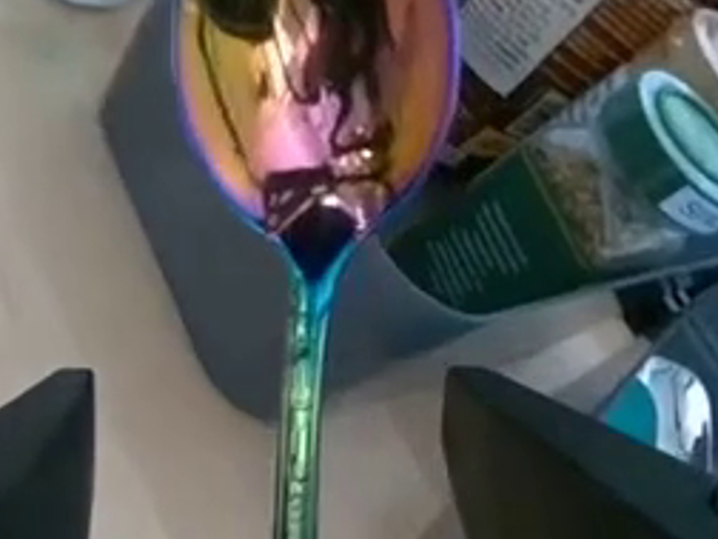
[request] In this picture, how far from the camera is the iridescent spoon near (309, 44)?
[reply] The depth is 10.8 centimeters.
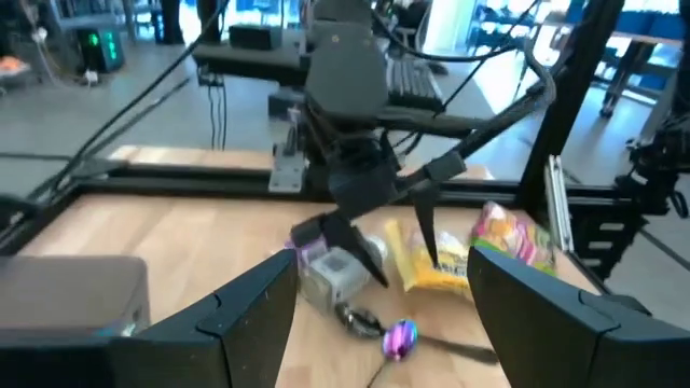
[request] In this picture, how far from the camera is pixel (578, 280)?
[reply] The depth is 46.1 centimeters.
